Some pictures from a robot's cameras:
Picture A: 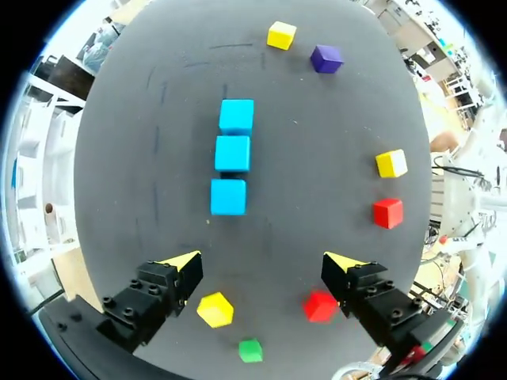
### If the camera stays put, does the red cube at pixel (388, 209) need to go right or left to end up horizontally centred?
left

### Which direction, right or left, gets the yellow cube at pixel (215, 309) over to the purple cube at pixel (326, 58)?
right

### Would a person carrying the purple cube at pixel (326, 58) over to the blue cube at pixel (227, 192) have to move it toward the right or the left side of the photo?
left

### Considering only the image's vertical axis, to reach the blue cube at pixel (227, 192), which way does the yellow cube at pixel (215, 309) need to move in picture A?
up

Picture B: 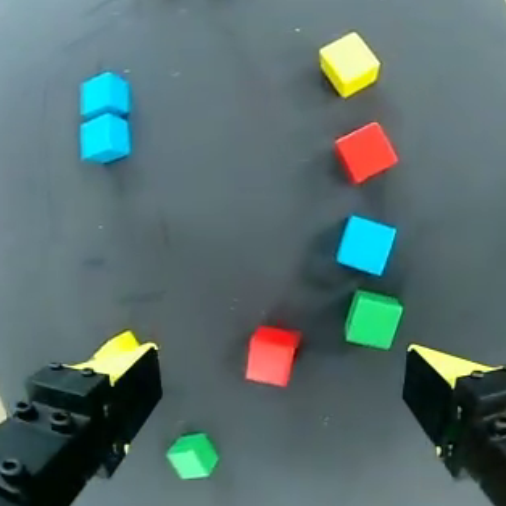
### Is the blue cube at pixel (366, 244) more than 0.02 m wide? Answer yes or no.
Yes.

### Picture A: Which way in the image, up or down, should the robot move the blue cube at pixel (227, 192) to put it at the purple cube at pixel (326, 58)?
up

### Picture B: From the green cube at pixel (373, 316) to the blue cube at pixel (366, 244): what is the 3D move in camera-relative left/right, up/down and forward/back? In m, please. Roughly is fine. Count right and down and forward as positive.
-0.01, -0.05, 0.00

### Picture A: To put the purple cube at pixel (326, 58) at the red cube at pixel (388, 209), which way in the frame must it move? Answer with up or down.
down

